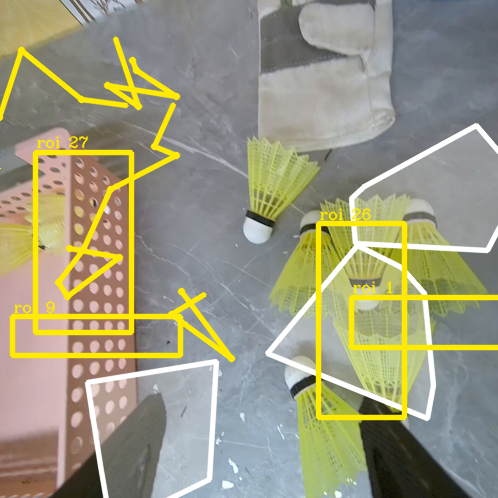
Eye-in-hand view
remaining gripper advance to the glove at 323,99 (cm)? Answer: 24.6 cm
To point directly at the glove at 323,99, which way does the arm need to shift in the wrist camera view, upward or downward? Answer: up
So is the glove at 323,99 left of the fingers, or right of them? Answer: right
